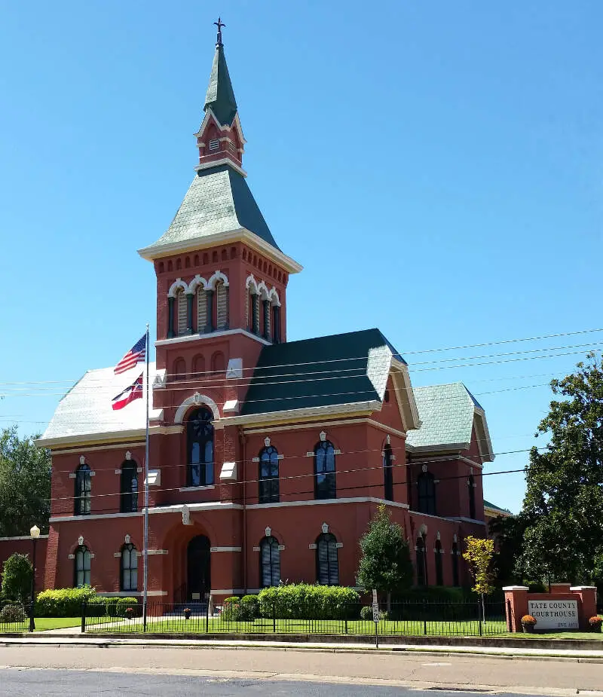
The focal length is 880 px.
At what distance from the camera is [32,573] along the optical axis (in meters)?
45.1

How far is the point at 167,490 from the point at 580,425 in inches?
780

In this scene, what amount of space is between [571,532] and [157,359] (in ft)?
71.4

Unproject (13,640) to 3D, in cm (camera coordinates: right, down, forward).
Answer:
(-1073, 1088, 3272)

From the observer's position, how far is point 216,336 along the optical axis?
4369cm

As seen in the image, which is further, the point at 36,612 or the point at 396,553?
the point at 36,612

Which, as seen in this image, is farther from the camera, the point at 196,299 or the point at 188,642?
the point at 196,299

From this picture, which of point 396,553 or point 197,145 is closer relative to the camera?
point 396,553

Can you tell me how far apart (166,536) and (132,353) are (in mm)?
9079

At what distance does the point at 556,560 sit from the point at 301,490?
1206cm

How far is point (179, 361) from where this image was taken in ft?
147

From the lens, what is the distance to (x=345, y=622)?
2927 centimetres

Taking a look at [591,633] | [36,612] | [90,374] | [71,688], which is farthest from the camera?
[90,374]

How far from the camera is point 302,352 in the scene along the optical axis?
145 feet

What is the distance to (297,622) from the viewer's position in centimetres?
3362

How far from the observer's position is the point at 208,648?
28609mm

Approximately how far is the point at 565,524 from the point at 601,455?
3.53m

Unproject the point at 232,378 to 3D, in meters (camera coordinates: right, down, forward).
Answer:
(-3.34, 1.46, 42.53)

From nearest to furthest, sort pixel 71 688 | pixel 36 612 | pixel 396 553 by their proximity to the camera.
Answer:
pixel 71 688 → pixel 396 553 → pixel 36 612

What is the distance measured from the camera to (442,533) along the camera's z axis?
4666 centimetres

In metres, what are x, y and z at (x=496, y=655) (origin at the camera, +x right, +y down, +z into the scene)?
(5.41, 8.54, 24.42)

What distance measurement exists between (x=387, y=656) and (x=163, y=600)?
1873 cm

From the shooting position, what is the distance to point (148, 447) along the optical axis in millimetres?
41281
